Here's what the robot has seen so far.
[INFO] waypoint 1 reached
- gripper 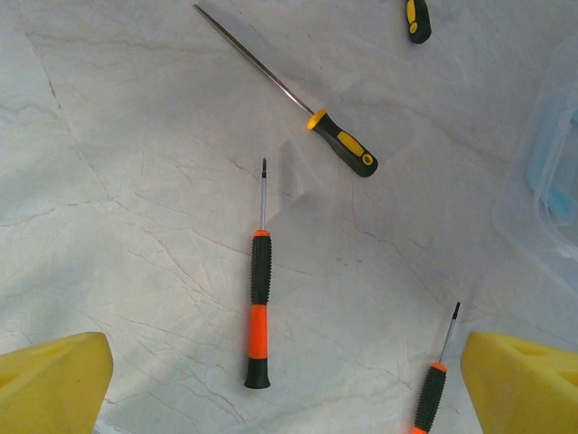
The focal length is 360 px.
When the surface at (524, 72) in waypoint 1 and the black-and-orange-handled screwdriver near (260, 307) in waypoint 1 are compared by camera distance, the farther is the surface at (524, 72) in waypoint 1.
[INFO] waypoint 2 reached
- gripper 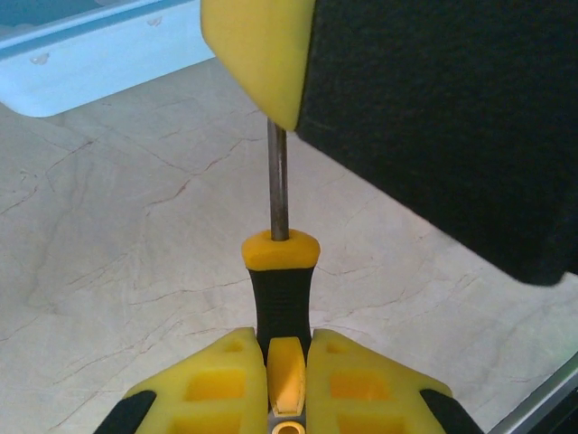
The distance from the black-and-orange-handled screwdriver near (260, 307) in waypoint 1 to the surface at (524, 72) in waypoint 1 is 14 inches.
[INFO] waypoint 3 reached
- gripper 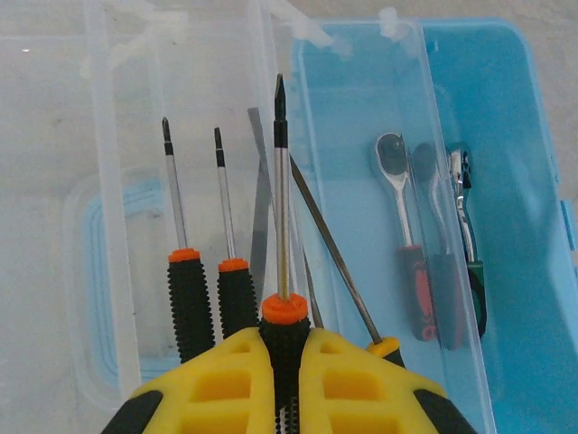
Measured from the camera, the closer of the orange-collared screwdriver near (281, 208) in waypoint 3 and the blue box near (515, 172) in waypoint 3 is the orange-collared screwdriver.
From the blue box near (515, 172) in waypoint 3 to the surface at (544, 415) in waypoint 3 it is 6 inches.
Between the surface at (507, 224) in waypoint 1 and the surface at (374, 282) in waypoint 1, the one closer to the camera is the surface at (374, 282) in waypoint 1.
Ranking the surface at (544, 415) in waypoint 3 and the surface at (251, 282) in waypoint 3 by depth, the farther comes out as the surface at (544, 415) in waypoint 3.
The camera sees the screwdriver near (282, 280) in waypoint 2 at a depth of 3 inches.
